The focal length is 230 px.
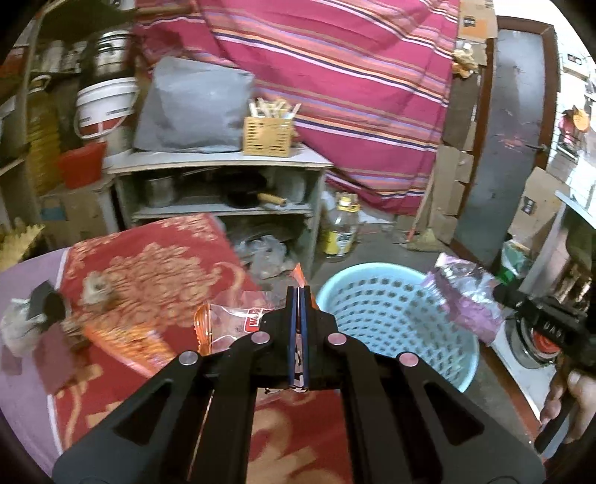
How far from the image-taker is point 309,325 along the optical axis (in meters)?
0.088

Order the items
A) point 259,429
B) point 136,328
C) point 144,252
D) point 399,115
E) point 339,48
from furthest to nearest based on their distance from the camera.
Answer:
1. point 399,115
2. point 339,48
3. point 144,252
4. point 136,328
5. point 259,429

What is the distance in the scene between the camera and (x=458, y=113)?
1155mm

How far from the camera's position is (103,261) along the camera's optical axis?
0.299m

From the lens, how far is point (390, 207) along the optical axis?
4.768 feet

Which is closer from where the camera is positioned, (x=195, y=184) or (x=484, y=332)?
(x=484, y=332)

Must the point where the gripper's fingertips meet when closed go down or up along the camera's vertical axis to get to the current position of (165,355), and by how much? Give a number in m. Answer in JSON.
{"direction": "down", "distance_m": 0.091}

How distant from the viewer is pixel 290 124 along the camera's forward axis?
2.235 ft

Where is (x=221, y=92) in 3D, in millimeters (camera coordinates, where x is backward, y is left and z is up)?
(-621, 254, 479)

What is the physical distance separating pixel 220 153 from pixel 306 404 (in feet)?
2.460

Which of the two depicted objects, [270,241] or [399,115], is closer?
[270,241]

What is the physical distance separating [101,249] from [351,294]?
47.2 cm

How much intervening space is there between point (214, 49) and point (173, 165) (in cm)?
62.2

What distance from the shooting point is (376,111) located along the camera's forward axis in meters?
1.039

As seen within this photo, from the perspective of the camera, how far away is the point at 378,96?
3.265 ft

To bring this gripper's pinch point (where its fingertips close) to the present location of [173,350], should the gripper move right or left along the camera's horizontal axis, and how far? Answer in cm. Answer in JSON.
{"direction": "left", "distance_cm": 14.1}

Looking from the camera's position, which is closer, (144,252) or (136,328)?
(136,328)

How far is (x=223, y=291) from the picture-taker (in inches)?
11.70

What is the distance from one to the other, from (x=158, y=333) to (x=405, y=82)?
4.763 ft

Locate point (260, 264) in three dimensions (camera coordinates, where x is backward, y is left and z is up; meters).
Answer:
(-1.004, 0.163, -0.120)

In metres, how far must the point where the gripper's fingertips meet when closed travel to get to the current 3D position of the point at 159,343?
0.185

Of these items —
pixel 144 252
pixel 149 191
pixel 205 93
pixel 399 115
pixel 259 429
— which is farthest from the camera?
pixel 399 115

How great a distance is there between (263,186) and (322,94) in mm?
556

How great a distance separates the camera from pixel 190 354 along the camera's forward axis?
2.55 inches

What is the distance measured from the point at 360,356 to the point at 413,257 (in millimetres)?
1456

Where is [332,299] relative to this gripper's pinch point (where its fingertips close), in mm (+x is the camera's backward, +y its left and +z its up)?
(-190, -49, -55)

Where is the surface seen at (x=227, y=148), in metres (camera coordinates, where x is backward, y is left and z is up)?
(-0.729, 0.245, 0.306)
